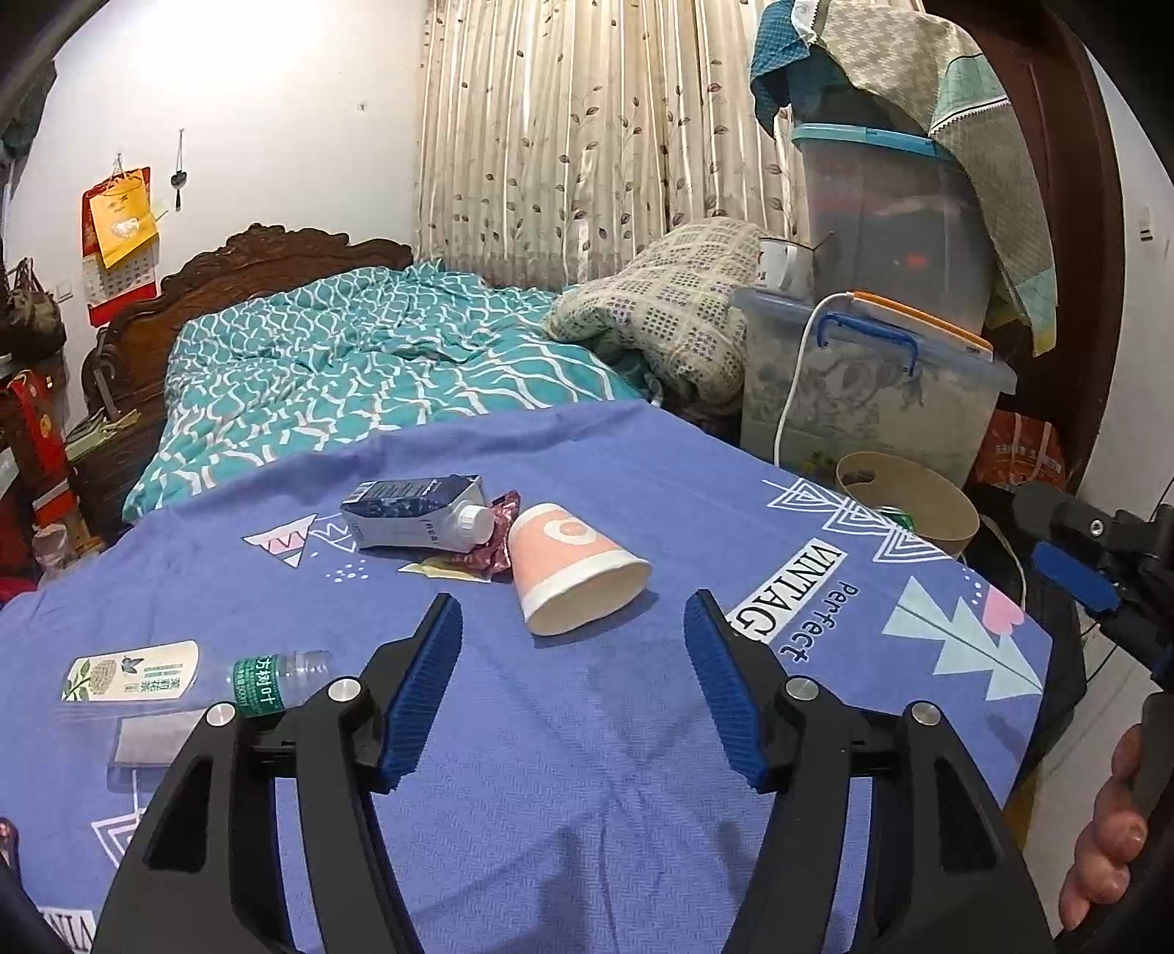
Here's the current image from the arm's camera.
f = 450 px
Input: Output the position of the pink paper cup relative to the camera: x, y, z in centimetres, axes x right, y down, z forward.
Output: [-0.2, 5.2, 27.1]
